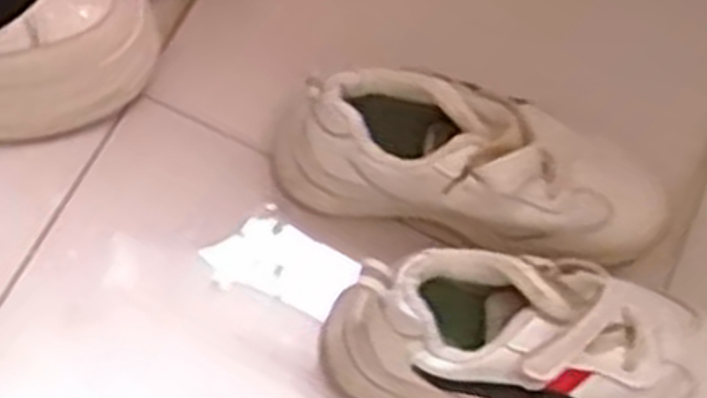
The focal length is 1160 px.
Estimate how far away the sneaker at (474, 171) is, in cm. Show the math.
Edges: (279, 121), (669, 211)
Real size parallel to the image plane ≈ 19.5 cm
Apparent size = sqrt((669 - 279)^2 + (211 - 121)^2) = 400 px
Depth = focal length * real size / apparent size = 1160 * 19.5 / 400 = 56.5 cm
